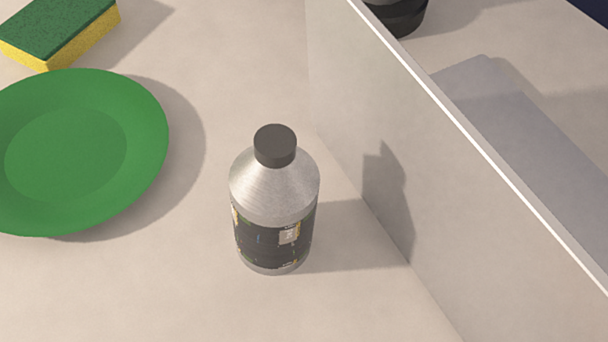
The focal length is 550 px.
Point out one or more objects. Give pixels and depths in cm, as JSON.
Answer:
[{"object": "bottle", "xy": [273, 201], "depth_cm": 39.2}, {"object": "laptop", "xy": [480, 202], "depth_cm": 32.3}, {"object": "sponge", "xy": [57, 26], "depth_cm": 59.6}, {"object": "plate", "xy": [61, 151], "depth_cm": 54.1}]

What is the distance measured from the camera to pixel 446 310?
18.18 inches

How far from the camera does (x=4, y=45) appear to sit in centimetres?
59.3

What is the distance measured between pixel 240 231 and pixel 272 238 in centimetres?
3.1

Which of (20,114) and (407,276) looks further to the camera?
(20,114)

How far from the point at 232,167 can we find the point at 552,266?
0.763ft

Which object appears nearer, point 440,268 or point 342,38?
point 342,38

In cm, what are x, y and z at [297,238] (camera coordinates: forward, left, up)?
(43.6, 0.5, -5.3)

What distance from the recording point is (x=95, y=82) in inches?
22.85

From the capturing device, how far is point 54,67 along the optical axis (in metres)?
0.588

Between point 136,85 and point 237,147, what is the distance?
127mm

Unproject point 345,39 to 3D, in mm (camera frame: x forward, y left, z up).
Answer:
(395, -30, 95)

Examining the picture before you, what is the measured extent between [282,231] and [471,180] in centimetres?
15.4

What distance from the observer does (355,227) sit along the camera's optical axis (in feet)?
1.692

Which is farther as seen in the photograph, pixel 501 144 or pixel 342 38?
pixel 501 144

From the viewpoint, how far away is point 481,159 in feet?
0.985

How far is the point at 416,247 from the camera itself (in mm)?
458

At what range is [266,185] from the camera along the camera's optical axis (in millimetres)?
388
